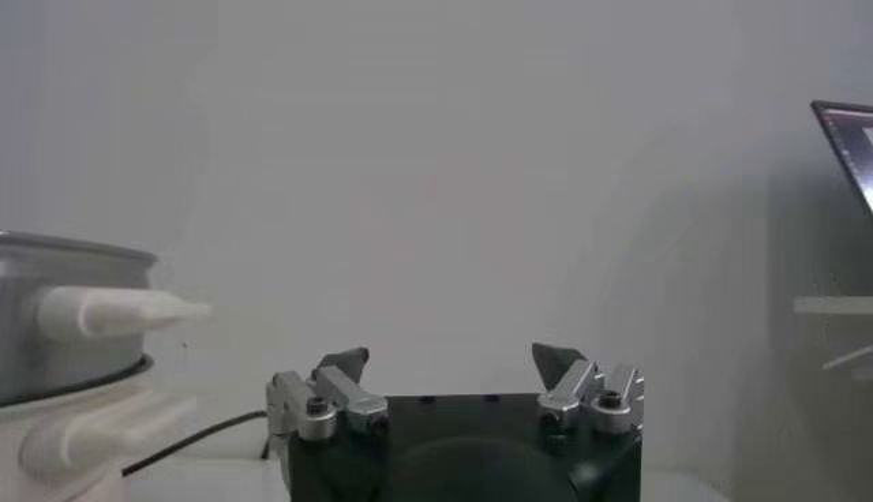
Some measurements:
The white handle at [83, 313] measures 0.9 inches across.
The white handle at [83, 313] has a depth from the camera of 8.0 inches.
